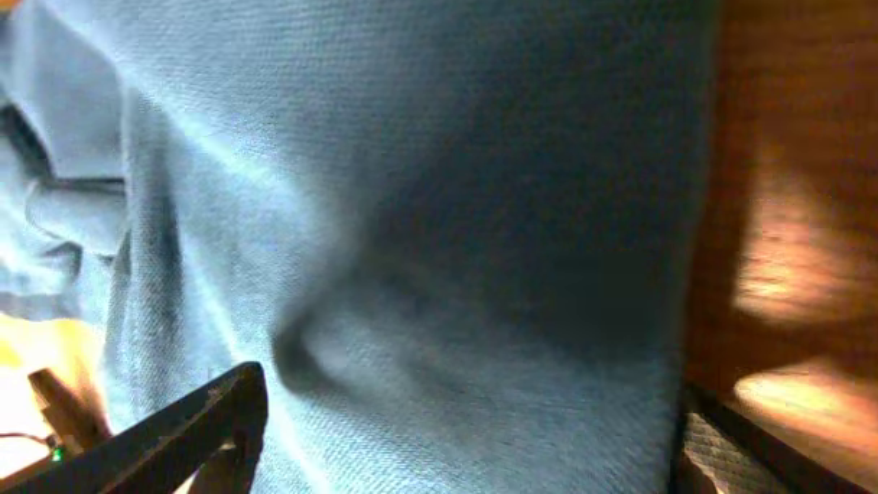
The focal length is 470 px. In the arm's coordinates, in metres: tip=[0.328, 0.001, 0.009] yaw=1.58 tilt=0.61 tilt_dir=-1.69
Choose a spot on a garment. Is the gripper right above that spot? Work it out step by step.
Garment: pixel (412, 163)
Spot straight below the gripper: (456, 404)
Error right in the picture: about -0.013 m
Error up in the picture: about 0.047 m
Picture right, in the arm's axes = (cos(yaw), sin(yaw)) = (cos(1.58), sin(1.58)) = (-0.009, 1.000)
Picture up, in the arm's axes = (-sin(yaw), cos(yaw)) = (-1.000, -0.009)
Move = error right * picture right + error up * picture up = -0.013 * (-0.009, 1.000) + 0.047 * (-1.000, -0.009) = (-0.047, -0.013) m
New position = tip + move = (0.328, 0.001) + (-0.047, -0.013) = (0.281, -0.012) m
Length of the move = sqrt((-0.047)^2 + (-0.013)^2) = 0.049 m
Lined up (within 0.02 m)? 0.049 >= 0.02, so no
